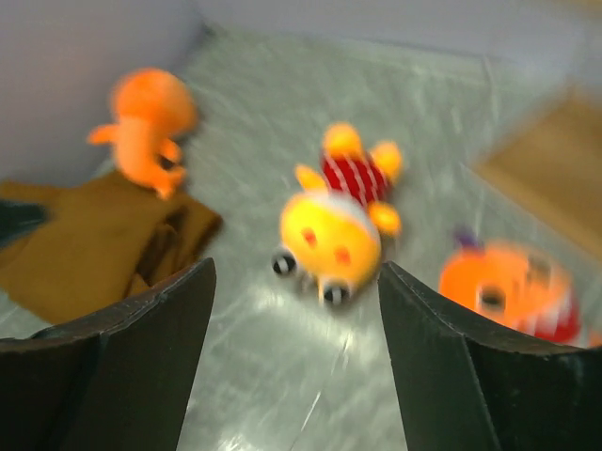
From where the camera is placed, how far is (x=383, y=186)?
1.457 feet

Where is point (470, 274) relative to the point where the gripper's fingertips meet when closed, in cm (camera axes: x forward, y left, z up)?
(18.0, -15.1, -2.7)

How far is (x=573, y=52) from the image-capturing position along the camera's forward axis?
0.467m

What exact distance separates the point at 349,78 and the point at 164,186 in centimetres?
33.4

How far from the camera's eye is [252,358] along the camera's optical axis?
0.424m

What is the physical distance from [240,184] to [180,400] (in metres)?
0.449

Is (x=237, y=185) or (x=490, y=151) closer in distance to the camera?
(x=490, y=151)

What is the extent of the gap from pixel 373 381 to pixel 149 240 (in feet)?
1.002

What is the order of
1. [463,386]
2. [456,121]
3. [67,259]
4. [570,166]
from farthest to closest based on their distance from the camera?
[456,121]
[67,259]
[570,166]
[463,386]

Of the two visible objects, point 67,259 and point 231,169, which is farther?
point 231,169

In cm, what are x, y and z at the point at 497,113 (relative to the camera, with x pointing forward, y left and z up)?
(50.4, -25.9, 15.2)

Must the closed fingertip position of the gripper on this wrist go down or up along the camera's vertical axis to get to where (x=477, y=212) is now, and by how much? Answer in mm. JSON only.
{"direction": "up", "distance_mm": 31}

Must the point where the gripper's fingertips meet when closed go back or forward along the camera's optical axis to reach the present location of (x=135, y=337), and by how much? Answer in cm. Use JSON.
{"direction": "back", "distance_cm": 6.6}

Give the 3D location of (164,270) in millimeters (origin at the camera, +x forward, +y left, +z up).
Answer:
(468, 183, -59)

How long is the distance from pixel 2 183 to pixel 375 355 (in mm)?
572

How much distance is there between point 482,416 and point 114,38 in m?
0.737

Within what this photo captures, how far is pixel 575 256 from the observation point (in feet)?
1.300

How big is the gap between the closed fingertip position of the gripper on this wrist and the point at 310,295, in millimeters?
301

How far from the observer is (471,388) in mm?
64

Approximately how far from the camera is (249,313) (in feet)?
1.475

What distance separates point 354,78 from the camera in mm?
593

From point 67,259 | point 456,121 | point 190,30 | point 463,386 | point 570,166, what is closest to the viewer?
point 463,386

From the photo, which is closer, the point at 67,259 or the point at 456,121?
the point at 67,259

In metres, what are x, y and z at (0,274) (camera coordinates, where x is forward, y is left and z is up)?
(0.497, 0.418, -0.070)

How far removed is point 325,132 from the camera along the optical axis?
55.4 centimetres

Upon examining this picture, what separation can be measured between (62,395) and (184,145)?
592 millimetres

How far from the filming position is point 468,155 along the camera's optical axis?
48.3 cm
